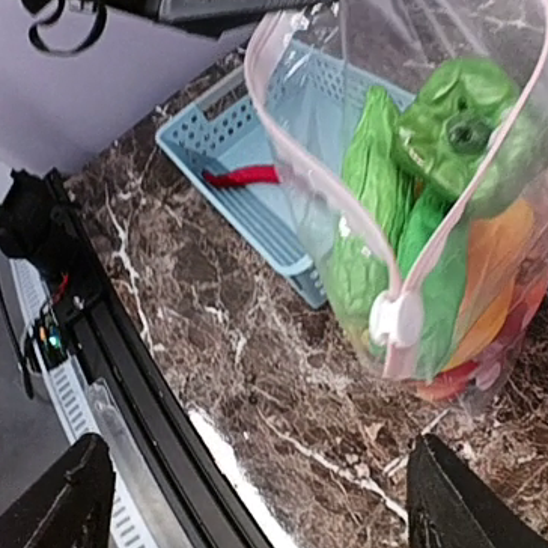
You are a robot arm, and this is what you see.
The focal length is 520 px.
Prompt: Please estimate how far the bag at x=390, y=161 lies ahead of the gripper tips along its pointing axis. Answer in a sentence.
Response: Along where the gripper points, the separation between its tips and the bag at x=390, y=161 is 17.0 cm.

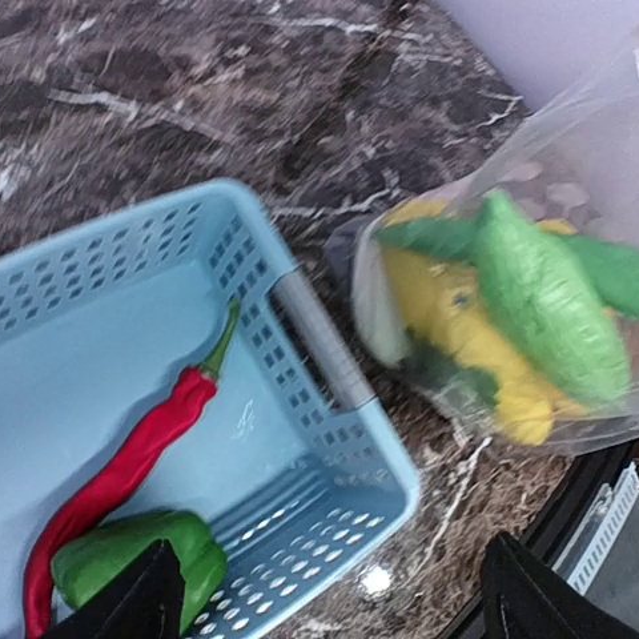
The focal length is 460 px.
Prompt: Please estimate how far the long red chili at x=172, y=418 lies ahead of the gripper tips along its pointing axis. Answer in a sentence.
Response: Along where the gripper points, the separation between its tips and the long red chili at x=172, y=418 is 14.4 cm.

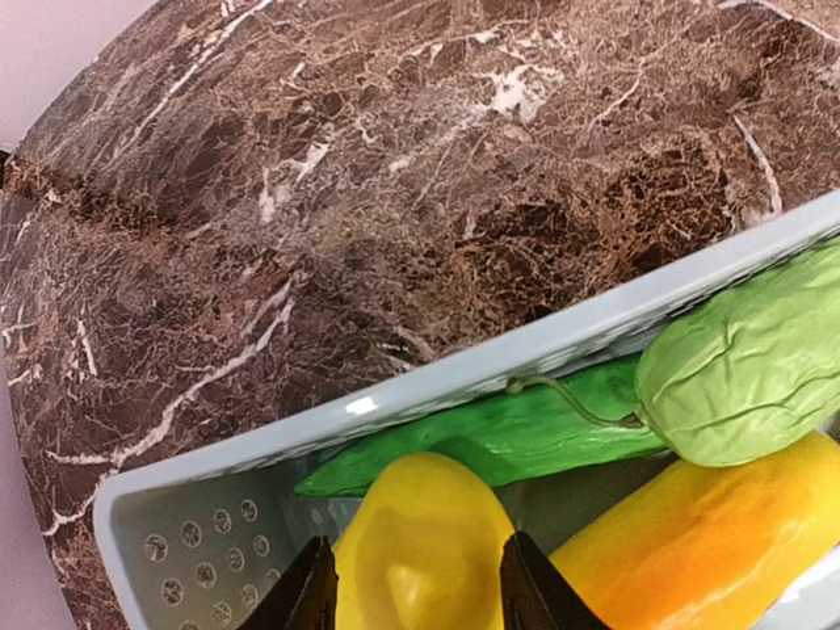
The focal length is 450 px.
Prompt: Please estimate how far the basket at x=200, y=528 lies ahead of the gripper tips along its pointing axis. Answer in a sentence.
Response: Along where the gripper points, the separation between its tips and the basket at x=200, y=528 is 2.4 cm.

